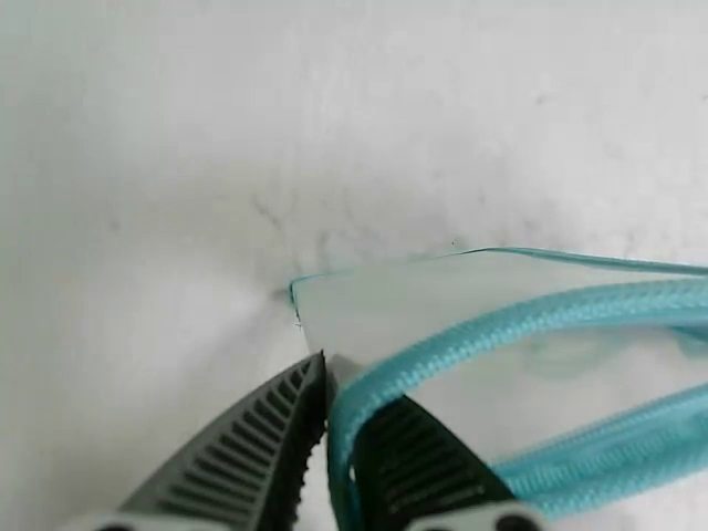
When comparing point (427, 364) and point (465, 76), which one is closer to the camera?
point (427, 364)

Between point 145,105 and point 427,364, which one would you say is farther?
point 145,105

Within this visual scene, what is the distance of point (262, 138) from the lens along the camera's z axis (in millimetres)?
316

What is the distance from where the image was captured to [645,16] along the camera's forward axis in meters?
0.339

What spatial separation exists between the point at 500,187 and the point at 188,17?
0.233 metres

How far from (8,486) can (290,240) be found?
206mm

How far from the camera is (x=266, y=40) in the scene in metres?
0.331

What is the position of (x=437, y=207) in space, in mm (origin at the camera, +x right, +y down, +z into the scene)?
(52, -36, 311)

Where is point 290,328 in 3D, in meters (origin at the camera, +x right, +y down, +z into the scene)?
(-0.037, 0.037, 0.295)

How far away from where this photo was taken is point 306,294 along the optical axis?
292 millimetres

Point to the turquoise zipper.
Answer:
[498,332]

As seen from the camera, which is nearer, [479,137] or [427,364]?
[427,364]

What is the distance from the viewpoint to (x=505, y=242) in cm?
30.9

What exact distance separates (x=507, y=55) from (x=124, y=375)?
0.311 m

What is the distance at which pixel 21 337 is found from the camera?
0.289 meters

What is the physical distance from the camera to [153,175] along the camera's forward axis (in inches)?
12.20

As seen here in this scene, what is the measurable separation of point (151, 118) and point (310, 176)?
0.108m

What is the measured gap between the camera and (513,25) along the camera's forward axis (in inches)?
13.25
